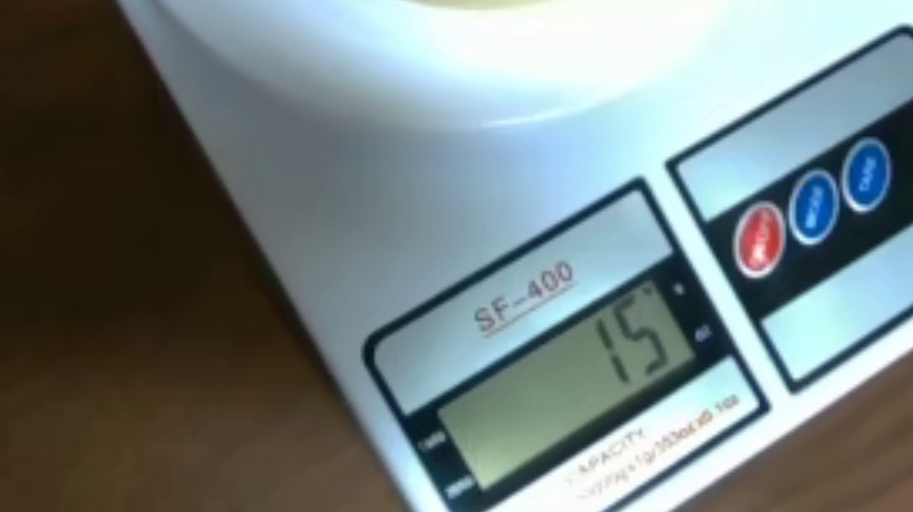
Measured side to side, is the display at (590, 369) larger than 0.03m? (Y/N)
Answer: N
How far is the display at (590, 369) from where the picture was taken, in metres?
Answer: 0.219m
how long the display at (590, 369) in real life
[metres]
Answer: 0.050m
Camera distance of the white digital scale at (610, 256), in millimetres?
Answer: 221mm
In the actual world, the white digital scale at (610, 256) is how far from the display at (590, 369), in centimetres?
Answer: 2.3cm
